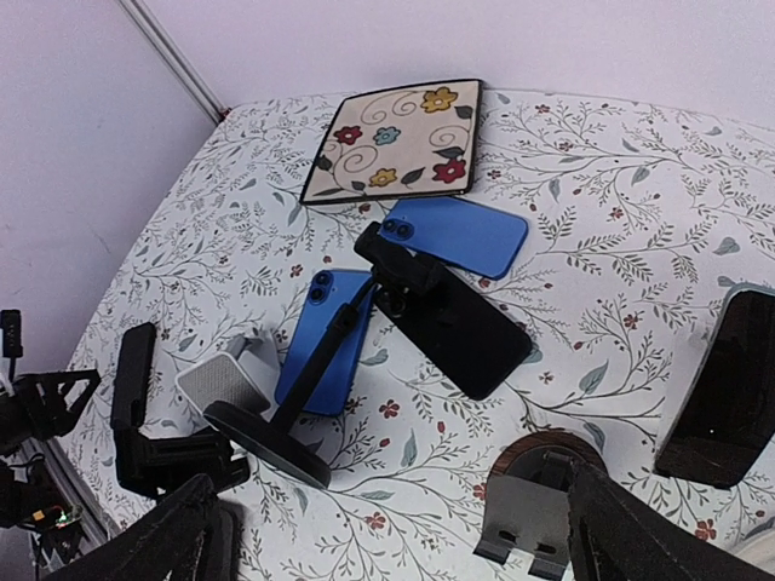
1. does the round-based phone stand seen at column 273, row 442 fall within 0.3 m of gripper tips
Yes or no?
Yes
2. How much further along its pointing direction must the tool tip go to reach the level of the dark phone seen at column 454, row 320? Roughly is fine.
0.25 m
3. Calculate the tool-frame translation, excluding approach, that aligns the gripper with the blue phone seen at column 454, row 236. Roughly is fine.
Right by 0.06 m, down by 0.04 m
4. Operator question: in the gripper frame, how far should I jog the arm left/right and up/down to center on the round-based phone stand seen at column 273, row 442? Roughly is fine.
Left by 0.08 m, down by 0.11 m
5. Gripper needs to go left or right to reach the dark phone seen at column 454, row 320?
Right
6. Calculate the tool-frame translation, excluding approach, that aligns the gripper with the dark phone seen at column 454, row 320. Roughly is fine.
Right by 0.06 m, down by 0.09 m
